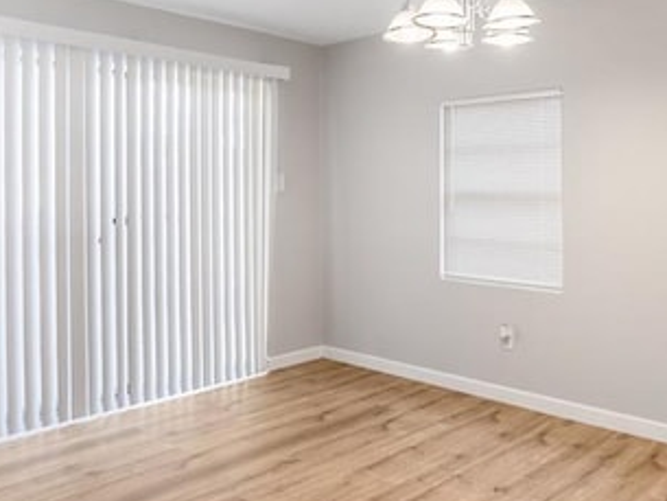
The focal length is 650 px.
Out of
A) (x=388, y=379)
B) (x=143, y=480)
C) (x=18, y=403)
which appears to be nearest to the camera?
(x=143, y=480)

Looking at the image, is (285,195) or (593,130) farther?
(285,195)

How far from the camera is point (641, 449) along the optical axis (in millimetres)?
3432

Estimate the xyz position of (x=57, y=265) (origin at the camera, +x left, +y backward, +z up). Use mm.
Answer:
(1575, -4017, -70)

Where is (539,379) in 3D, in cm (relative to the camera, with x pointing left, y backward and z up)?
(-131, -407, -81)

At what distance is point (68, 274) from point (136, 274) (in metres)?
0.41

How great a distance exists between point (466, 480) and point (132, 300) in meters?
2.37

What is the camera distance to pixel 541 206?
4.02 meters

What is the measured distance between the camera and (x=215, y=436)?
3.87 m

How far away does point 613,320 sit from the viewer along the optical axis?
3668 mm

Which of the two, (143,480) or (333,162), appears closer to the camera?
(143,480)

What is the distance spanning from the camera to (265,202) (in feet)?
16.3

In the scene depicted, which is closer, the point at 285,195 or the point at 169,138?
the point at 169,138

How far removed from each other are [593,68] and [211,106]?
2.56m

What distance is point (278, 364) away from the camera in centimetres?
524

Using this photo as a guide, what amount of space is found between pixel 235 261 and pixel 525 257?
2.07 meters

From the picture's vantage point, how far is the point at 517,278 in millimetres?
4192

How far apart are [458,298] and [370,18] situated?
2047 mm

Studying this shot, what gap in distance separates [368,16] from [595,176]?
1886 millimetres

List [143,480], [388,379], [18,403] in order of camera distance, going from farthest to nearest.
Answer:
[388,379], [18,403], [143,480]

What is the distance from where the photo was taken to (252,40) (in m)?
4.83

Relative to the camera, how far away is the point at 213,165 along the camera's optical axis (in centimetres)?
462

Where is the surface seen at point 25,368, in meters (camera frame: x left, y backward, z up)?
(1.71, -3.97, -0.65)
